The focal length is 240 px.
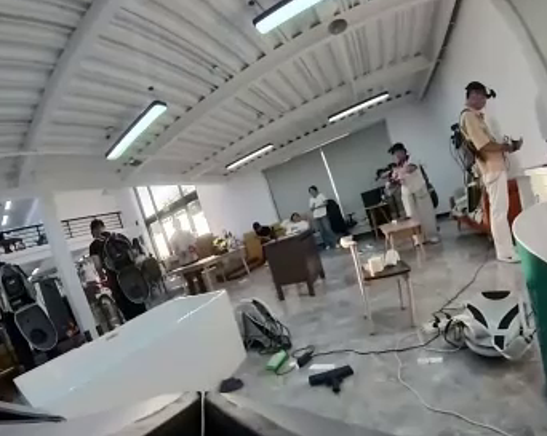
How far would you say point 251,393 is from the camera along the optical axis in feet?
4.026

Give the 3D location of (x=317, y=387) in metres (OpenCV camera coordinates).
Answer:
(0.301, 0.927, 1.185)

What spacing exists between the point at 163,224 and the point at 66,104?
265.9cm

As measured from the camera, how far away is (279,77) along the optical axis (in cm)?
349.2

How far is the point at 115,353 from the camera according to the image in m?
1.195

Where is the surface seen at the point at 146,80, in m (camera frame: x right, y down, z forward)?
(-1.279, -1.591, 2.335)

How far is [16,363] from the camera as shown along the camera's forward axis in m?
1.401

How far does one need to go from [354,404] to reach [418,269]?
2179 millimetres

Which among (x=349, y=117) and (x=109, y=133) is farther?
(x=349, y=117)

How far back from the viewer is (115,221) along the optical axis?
3.757 m

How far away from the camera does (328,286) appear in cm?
305.0

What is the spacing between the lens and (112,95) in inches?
88.28

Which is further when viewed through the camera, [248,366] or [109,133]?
[109,133]

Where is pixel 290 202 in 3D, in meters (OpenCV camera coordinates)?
(0.384, -0.365, 5.721)

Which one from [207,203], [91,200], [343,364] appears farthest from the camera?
[207,203]

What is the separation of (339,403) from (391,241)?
8.203 ft

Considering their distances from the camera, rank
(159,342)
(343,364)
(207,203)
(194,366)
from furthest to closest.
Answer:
(207,203), (343,364), (194,366), (159,342)

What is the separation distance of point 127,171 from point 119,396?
13.231ft

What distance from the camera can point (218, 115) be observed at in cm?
383.2

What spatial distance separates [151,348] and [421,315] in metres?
1.888

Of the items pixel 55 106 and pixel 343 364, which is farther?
pixel 55 106

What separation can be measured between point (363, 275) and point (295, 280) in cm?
131.8

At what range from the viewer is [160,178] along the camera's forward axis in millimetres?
4300
